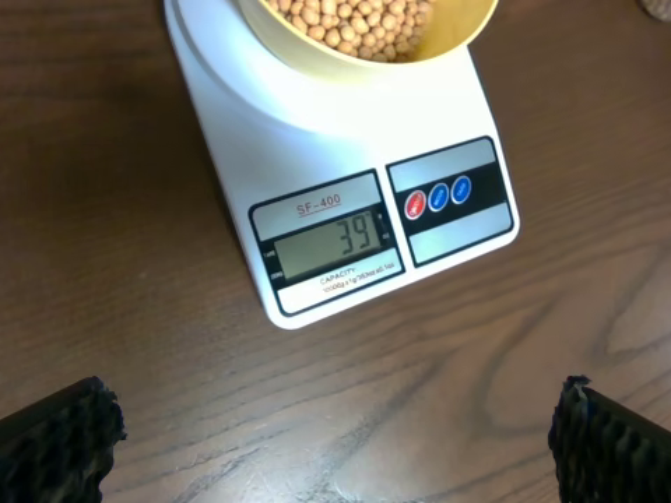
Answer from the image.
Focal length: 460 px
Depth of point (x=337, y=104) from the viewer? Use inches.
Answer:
8.3 in, roughly.
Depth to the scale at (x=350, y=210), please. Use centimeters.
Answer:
Maybe 22.4 cm.
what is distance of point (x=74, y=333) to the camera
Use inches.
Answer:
8.0 in.
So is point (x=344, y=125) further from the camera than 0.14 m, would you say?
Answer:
yes
